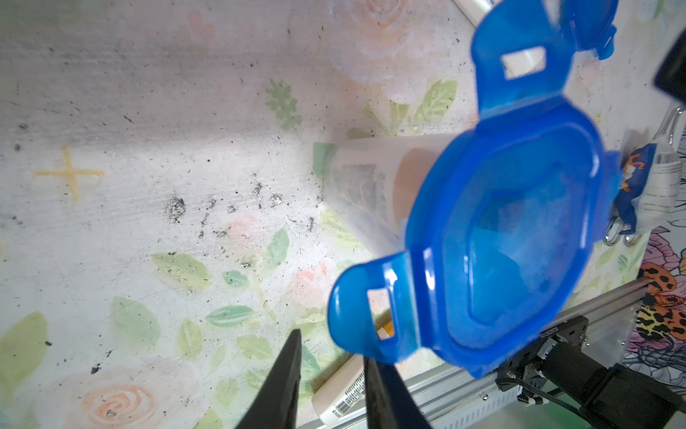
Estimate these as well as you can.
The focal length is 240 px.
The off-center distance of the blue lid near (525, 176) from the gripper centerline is 5.9 cm right.
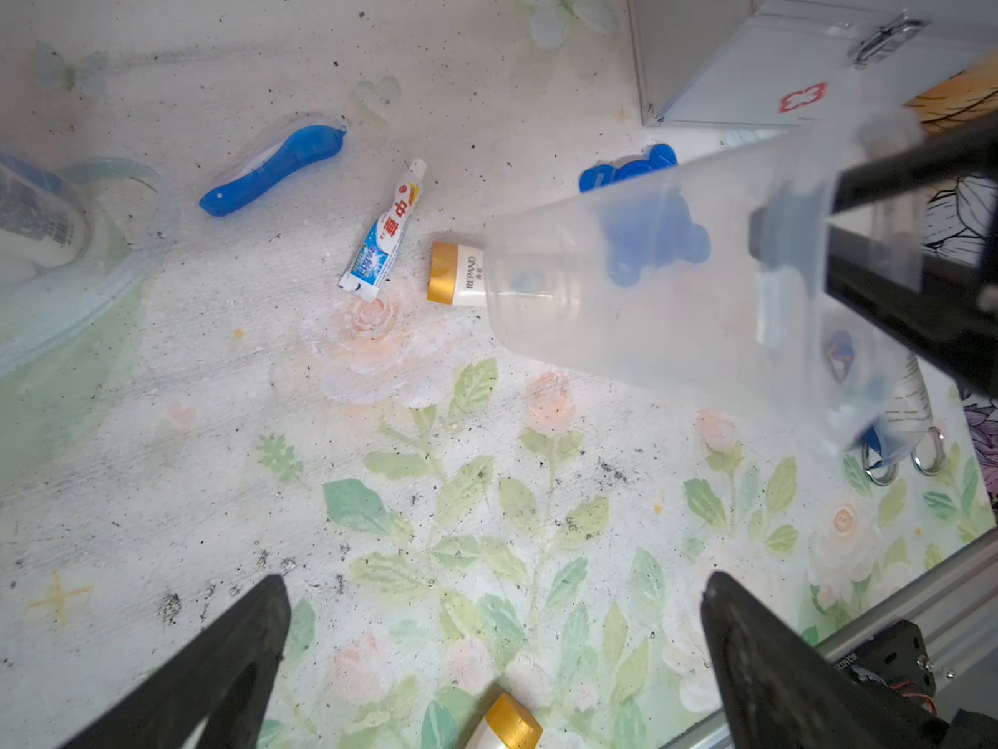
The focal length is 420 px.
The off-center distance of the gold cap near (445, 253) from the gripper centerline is 4.0 cm left.
